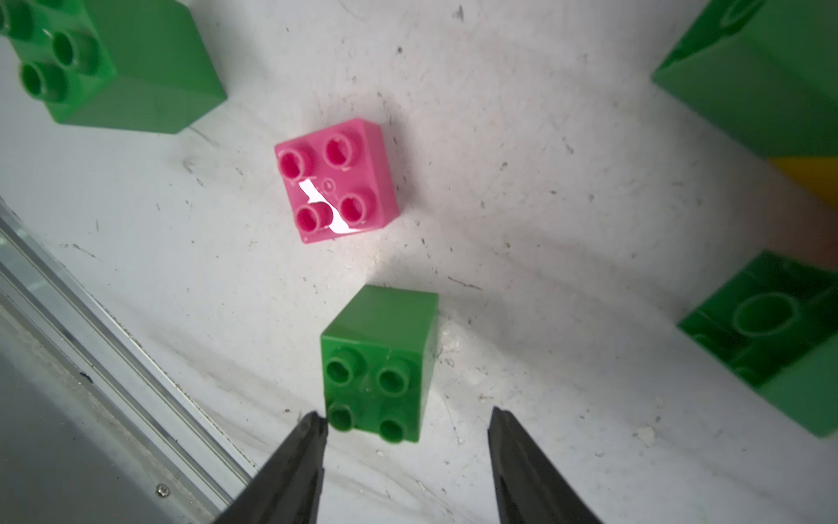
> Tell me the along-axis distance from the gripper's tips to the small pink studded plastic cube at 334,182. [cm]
2.9 centimeters
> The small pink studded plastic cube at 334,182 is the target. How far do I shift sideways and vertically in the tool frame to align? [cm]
2.4 centimeters to the left and 6.8 centimeters up
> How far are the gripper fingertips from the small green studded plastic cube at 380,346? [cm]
3.0 centimeters
